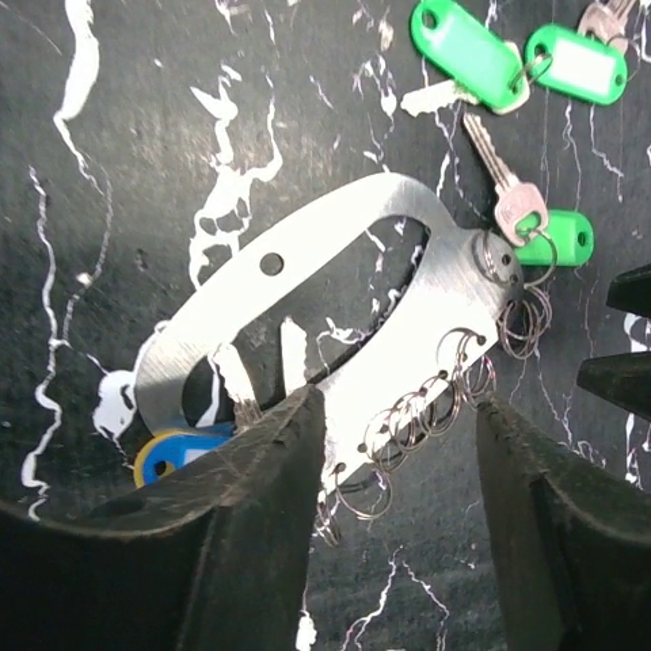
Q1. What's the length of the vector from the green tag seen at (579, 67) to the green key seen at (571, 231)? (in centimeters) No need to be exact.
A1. Looks like 6cm.

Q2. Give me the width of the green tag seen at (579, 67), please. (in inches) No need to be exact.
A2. It's about 1in across.

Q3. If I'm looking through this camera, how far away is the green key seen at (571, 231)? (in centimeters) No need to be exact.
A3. Maybe 24cm.

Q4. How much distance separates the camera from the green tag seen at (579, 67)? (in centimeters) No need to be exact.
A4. 23cm or so.

